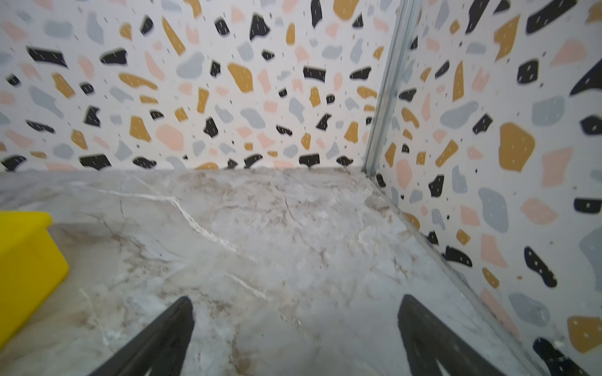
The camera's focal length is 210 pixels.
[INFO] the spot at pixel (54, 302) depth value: 225 mm
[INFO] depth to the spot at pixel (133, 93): 435 mm
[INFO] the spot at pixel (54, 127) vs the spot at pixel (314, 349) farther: the spot at pixel (54, 127)
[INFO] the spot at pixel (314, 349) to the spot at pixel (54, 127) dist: 629 mm
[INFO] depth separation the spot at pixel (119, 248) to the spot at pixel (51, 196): 83 mm
